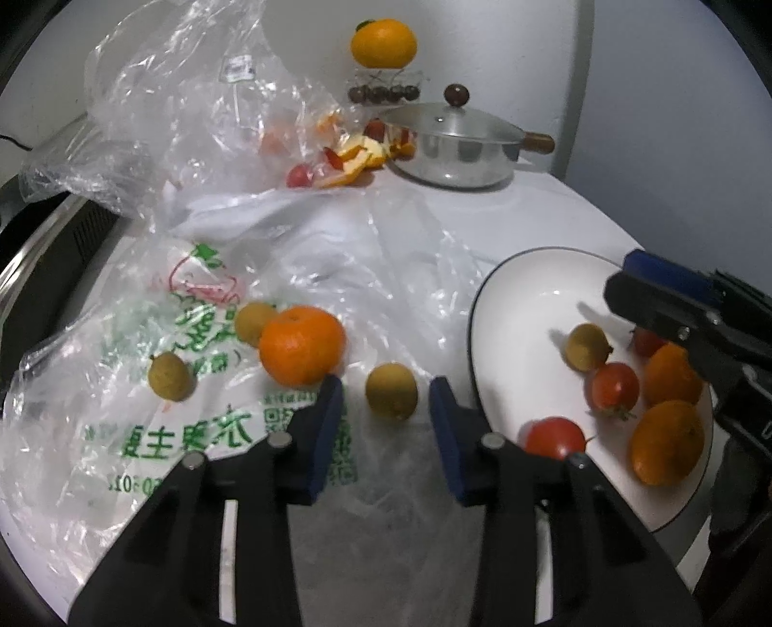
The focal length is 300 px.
Can you measure the tomato at column 556, row 436 to the orange at column 301, row 347? (in inches) -> 4 in.
